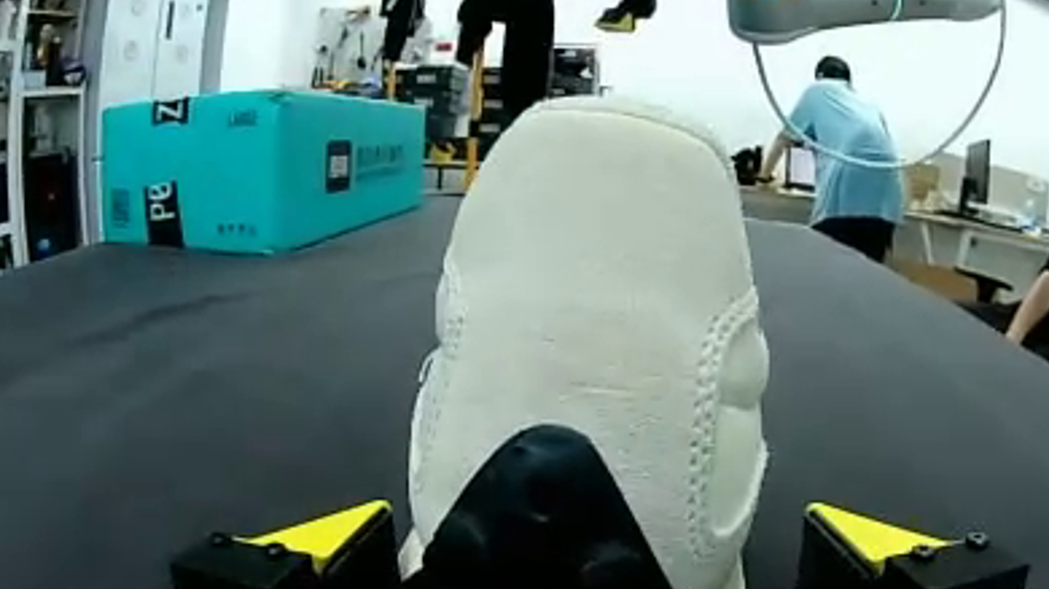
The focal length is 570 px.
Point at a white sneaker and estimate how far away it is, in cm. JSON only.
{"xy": [593, 299], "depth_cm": 8.5}
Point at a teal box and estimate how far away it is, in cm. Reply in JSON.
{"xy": [227, 170], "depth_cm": 44.6}
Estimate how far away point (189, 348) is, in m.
0.256
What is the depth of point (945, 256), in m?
2.845
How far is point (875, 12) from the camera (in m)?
0.620
